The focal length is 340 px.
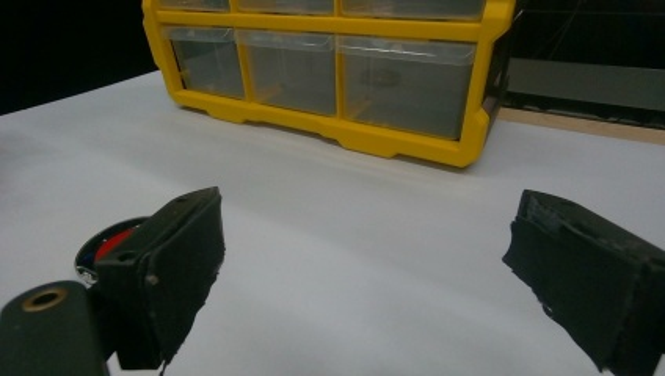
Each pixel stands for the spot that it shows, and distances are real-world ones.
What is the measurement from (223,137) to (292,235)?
191 millimetres

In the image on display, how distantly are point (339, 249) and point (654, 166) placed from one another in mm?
294

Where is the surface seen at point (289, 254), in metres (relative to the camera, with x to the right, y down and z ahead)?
(-0.028, 0.045, 0.228)

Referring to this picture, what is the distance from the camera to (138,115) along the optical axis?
0.445 metres

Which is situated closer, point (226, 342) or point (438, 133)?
point (226, 342)

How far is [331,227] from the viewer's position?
250mm

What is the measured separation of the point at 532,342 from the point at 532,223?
4.80 inches

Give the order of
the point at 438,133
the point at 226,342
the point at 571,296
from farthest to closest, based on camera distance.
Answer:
the point at 438,133, the point at 226,342, the point at 571,296

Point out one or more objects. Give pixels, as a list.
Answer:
- button [110, 243]

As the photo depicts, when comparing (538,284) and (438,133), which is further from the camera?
(438,133)

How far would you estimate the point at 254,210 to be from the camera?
26.9 centimetres

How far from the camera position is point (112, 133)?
0.401 metres

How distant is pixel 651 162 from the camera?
30.5 centimetres

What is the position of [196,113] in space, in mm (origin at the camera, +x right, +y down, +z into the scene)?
(-177, -97, 446)

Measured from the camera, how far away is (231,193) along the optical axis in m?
0.290

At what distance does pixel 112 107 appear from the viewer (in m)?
0.475

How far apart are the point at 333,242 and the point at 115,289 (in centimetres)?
18.2

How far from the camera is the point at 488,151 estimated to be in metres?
0.335
